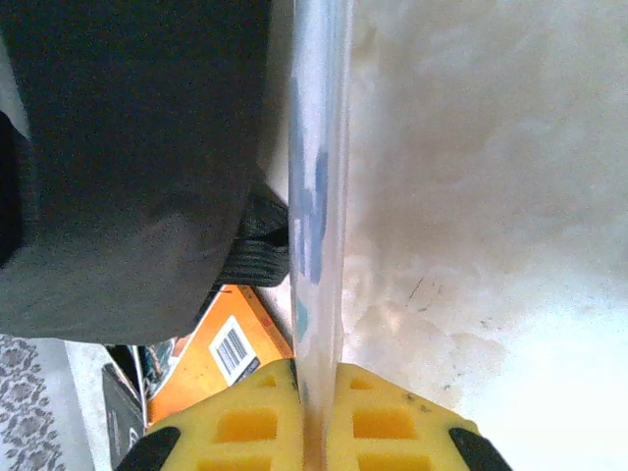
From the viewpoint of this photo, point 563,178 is 109 millimeters away.
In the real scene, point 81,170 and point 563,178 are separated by 134 millimeters, point to point.
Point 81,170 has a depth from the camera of 103 millimeters.
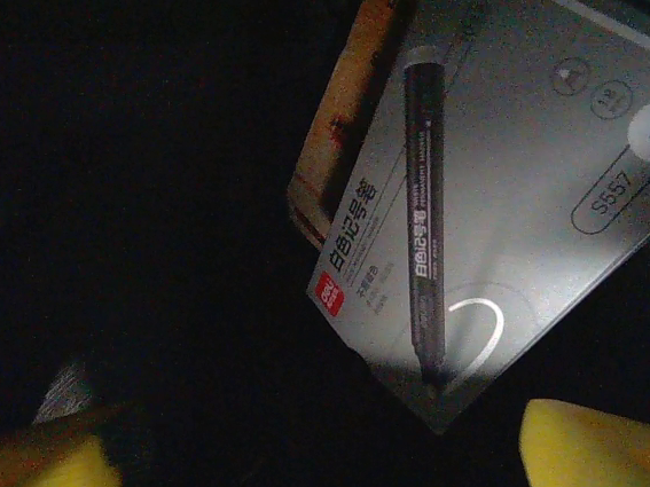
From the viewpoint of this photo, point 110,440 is 78 millimeters away.
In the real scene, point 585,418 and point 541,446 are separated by 11 millimeters, point to point.
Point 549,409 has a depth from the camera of 81 millimeters.
